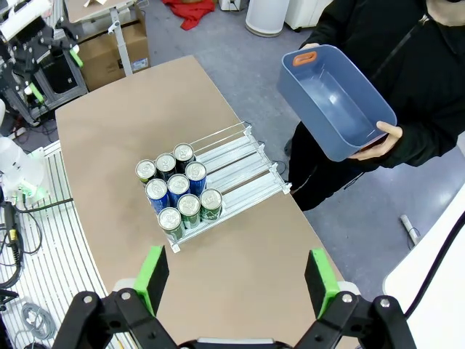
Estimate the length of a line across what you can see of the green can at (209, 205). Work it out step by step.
Physical size ≈ 4.8 cm
Opposite edges: (200, 205), (221, 205)
Size in pixels = 221 - 200 = 21 px
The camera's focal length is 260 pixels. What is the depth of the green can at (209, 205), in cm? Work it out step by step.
Distance = focal length × physical size / size in pixels = 260 × 4.8 / 21 = 59.4 cm
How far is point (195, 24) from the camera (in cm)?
235.6
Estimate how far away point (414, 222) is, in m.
1.797
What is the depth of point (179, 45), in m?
2.222
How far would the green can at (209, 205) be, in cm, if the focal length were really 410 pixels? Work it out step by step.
Distance = focal length × physical size / size in pixels = 410 × 4.8 / 21 = 93.7 cm
